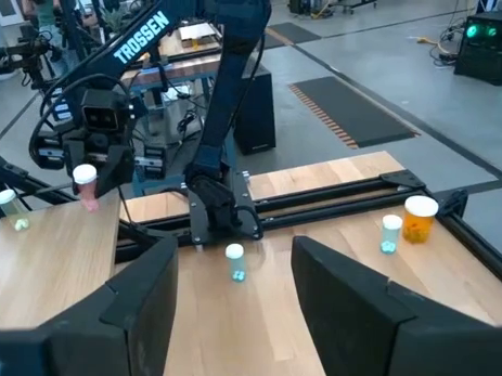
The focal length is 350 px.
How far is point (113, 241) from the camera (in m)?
0.477
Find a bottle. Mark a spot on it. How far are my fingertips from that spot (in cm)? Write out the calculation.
Where the fingertips would meet: at (241, 252), depth ≈ 10.9 cm
Bottle: at (5, 198), depth ≈ 49.9 cm
Forward = object depth - fingertip depth = 49.9 - 10.9 = 39.0 cm
Right of the fingertips ≈ -30.0 cm
Down from the fingertips ≈ -1.0 cm
Total distance = √(forward² + right² + down²) = √(39.0² + (-30.0)² + (-1.0)²) = 49.2 cm
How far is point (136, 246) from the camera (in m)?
0.652
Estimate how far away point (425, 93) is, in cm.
311.4
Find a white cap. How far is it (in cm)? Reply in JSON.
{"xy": [420, 205], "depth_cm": 55.6}
